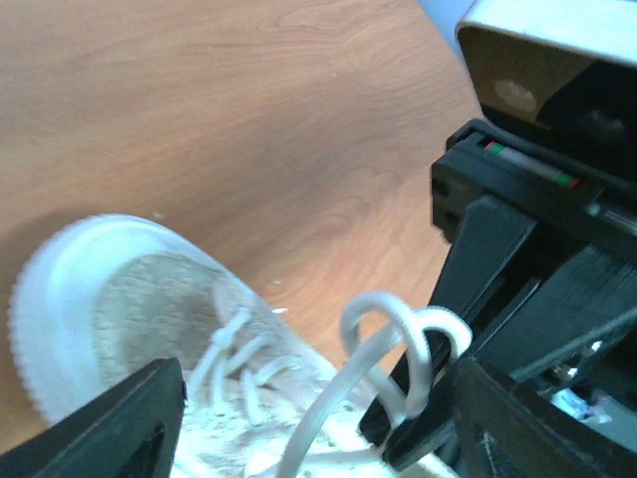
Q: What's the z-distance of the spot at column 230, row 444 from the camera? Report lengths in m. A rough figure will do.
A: 0.16 metres
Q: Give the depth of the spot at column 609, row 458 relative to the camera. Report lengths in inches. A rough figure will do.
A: 2 inches
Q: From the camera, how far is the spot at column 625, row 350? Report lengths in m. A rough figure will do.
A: 0.12 metres
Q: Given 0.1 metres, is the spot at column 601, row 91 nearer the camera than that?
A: yes
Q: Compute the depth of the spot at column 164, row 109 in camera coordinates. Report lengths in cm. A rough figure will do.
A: 26 centimetres
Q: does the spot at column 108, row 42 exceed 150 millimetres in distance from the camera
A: yes
